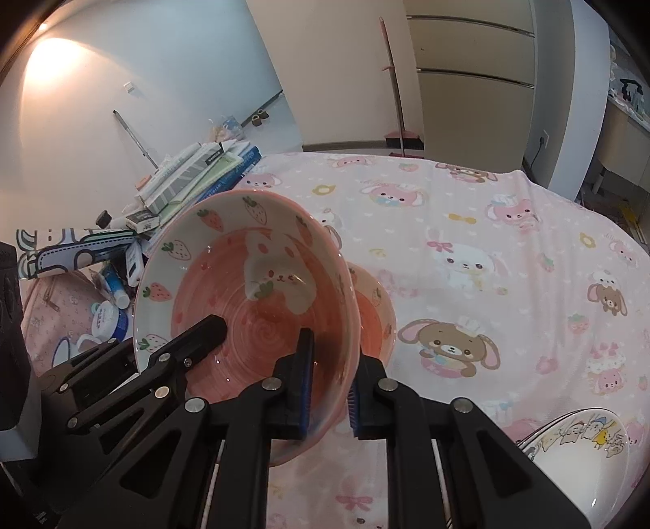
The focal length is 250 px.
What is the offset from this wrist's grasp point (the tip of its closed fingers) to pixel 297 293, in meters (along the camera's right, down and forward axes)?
(-0.015, -0.025, 0.007)

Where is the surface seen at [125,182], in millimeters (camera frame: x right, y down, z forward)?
(-1640, -735, 1489)

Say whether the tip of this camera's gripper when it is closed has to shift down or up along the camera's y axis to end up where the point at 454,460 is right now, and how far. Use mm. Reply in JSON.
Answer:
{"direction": "down", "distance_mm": 17}

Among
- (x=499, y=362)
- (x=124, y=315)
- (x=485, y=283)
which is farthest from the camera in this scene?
(x=124, y=315)

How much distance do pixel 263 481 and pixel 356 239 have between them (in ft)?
0.86

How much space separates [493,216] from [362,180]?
0.19m

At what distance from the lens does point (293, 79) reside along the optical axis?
4.232 feet

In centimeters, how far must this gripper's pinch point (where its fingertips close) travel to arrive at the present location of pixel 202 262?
8.3

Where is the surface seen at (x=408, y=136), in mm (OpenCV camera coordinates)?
(490, -775, 1224)

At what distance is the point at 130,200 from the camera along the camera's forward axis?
1.57 metres

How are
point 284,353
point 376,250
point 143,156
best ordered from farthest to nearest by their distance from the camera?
point 143,156
point 376,250
point 284,353

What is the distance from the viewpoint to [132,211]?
0.35 m

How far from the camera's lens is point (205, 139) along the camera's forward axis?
217.8 cm

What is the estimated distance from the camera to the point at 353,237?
0.29 m

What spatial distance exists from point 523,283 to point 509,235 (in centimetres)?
6.5

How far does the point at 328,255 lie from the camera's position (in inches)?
3.74

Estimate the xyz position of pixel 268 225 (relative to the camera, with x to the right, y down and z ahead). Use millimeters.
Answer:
(-27, -23, 118)

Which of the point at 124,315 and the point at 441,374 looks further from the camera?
the point at 124,315

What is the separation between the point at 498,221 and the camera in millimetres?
246

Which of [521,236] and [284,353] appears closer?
[284,353]

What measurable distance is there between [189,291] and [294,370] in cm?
8.7

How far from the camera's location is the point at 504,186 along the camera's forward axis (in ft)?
0.89

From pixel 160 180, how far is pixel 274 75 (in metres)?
3.62

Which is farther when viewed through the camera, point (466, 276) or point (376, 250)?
point (376, 250)

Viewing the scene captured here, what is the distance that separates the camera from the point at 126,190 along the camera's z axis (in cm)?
151.5

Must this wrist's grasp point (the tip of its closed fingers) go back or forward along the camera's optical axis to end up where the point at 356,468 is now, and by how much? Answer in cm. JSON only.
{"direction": "forward", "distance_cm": 2.7}

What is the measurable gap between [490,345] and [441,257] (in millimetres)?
105
